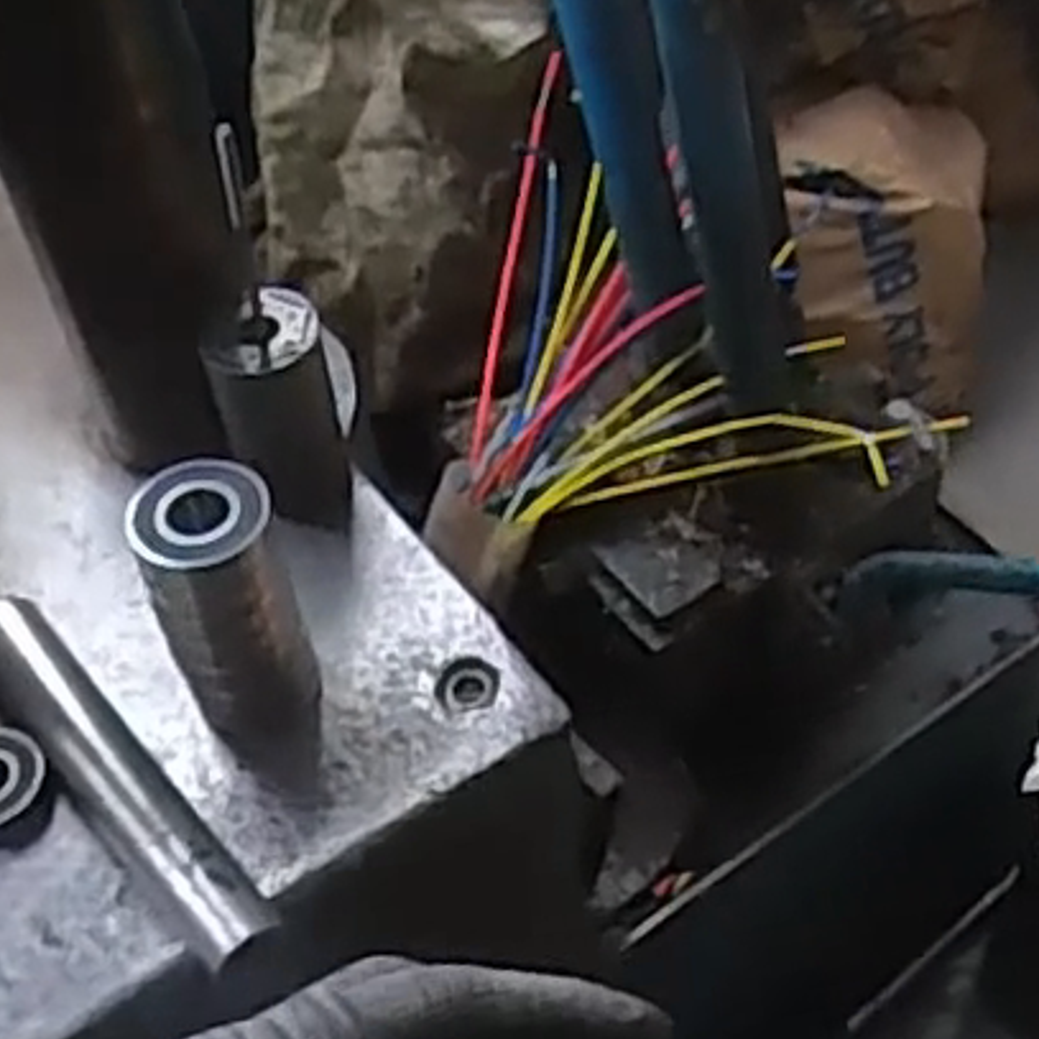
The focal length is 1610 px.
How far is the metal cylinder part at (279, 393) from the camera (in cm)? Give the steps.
Edge pixels: (259, 287), (336, 530)
Physical size ≈ 8.4 cm
Size in the image = √((336 − 259)² + (530 − 287)²) = 255 px
Depth = focal length × physical size ÷ size in the image = 1610 × 8.4 ÷ 255 = 53.0 cm
